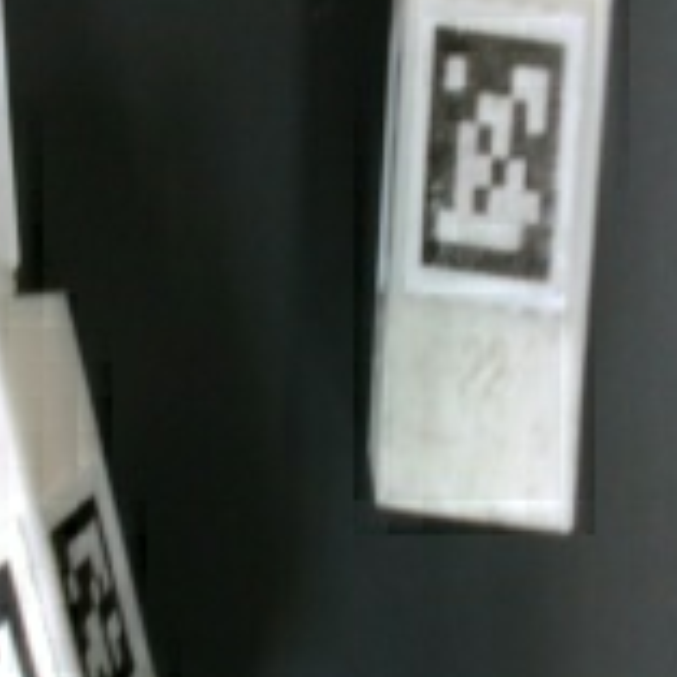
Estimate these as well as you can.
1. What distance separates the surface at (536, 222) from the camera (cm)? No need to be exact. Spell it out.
Ten centimetres.
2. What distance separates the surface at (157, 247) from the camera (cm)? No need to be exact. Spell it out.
Thirteen centimetres.
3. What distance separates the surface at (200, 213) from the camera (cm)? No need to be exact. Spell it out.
Thirteen centimetres.
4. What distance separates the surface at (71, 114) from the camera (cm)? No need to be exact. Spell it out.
Thirteen centimetres.
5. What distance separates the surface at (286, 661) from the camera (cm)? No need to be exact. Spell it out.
Thirteen centimetres.
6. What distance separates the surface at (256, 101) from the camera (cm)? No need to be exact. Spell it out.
Thirteen centimetres.
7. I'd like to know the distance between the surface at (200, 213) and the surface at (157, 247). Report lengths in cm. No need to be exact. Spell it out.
One centimetre.
